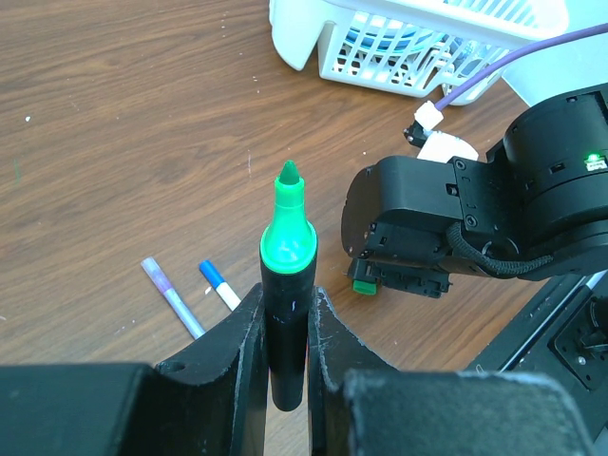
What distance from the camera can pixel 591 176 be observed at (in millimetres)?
169

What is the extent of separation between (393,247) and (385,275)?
121 mm

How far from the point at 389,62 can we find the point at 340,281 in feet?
1.141

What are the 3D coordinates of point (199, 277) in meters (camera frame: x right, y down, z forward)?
(-0.112, 0.048, 0.378)

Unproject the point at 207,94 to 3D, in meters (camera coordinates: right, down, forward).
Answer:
(-0.132, -0.176, 0.476)

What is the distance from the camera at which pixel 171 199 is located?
404mm

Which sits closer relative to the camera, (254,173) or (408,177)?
(408,177)

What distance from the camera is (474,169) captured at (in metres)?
0.221

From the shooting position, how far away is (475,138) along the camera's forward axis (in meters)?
0.584

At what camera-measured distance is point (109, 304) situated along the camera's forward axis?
344 millimetres

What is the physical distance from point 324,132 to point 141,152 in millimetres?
232

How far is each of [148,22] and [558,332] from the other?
26.58 inches

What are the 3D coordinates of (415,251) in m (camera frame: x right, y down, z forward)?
(0.063, 0.012, 0.222)

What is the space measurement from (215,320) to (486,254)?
0.257 metres

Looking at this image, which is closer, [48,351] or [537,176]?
[537,176]

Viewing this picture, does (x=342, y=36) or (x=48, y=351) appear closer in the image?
(x=48, y=351)

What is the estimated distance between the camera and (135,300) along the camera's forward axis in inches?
13.86

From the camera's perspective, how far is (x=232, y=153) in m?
0.449

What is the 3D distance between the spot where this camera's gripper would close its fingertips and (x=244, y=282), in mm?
249

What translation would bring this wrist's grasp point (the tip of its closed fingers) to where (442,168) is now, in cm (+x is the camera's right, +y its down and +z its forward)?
(8.5, -6.1, 6.5)

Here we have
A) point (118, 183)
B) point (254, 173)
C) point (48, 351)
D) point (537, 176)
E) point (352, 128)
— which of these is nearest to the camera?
point (537, 176)

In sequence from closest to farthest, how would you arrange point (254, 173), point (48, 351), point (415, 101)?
1. point (48, 351)
2. point (254, 173)
3. point (415, 101)

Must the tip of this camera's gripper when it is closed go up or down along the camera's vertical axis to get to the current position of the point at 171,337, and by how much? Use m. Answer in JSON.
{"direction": "down", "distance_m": 0.076}

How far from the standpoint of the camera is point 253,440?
8.4 cm

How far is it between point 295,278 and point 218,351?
30 millimetres

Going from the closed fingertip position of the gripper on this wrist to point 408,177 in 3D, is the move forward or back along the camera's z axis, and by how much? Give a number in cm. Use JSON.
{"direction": "forward", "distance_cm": 5.6}

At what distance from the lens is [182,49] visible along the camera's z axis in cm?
49.6
